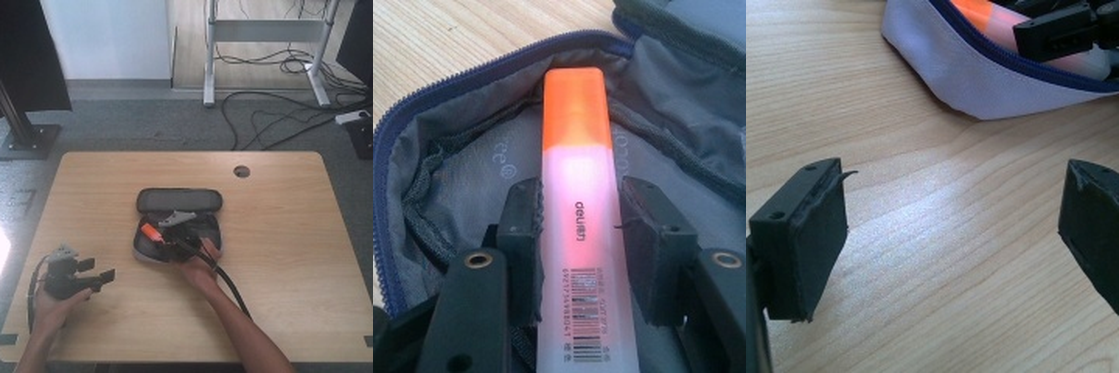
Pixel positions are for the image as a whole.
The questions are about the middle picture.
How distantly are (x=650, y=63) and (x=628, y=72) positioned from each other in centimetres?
1.1

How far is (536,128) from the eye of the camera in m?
0.145

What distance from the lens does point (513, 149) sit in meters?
0.139

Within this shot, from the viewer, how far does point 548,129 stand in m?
0.099

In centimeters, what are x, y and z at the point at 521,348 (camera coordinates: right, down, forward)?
(-0.9, 4.0, 8.3)

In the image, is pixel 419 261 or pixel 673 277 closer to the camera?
pixel 673 277

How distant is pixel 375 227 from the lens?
8.9 cm

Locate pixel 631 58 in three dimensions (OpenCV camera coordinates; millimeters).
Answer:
(32, -56, 148)

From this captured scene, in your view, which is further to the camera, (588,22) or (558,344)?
(588,22)

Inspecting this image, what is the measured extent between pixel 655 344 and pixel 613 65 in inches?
4.52

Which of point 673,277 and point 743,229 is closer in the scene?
point 673,277

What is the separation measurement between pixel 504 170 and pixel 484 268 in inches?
2.83

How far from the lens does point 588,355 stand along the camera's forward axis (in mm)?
70

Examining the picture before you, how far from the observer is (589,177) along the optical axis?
9.1 cm

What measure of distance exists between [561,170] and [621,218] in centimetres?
2.0

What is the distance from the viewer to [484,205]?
12.5 centimetres

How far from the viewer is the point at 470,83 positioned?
11.8 cm
